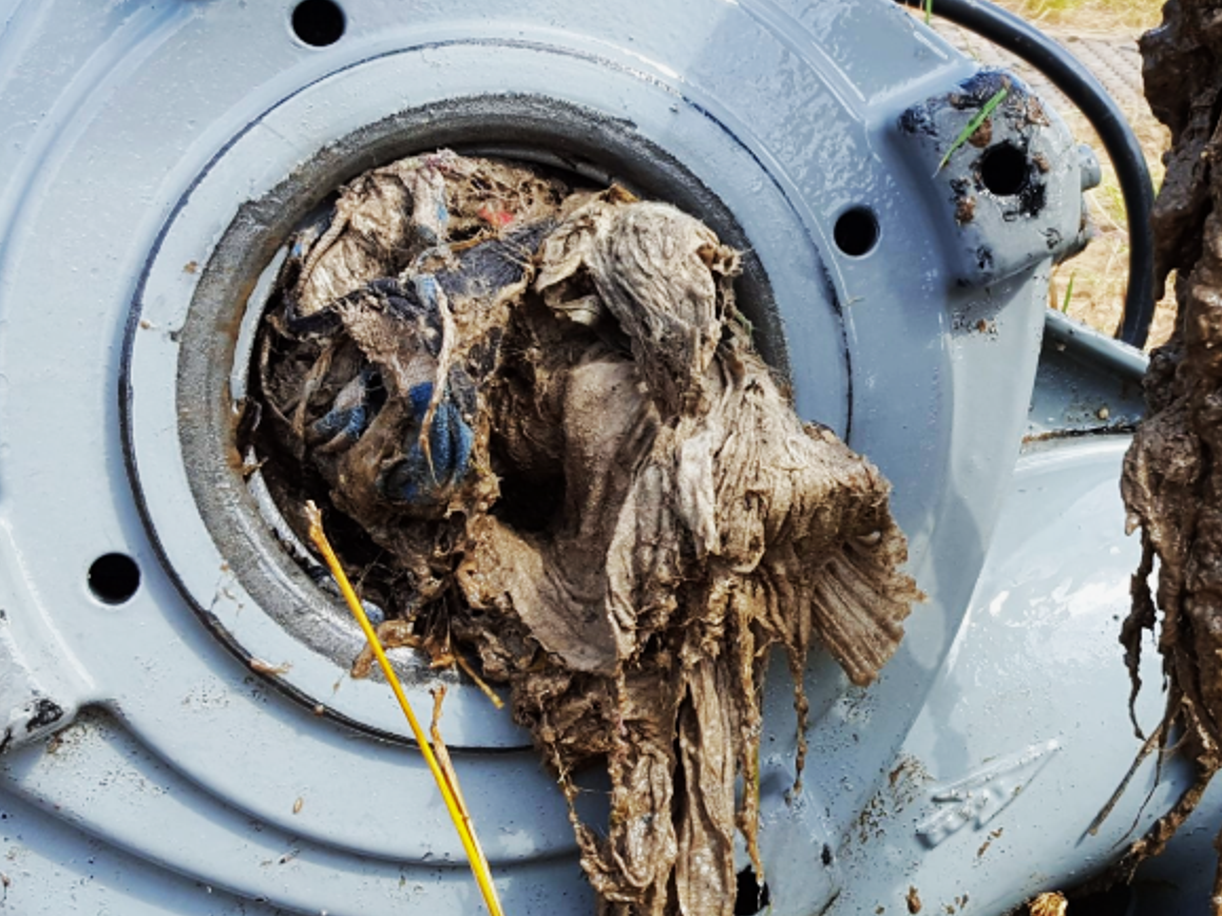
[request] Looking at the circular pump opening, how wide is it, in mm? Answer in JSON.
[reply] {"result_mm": 204}
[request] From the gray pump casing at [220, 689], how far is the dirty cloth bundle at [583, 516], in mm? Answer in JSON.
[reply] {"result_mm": 127}
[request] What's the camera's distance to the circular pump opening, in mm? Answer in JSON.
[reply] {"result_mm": 806}
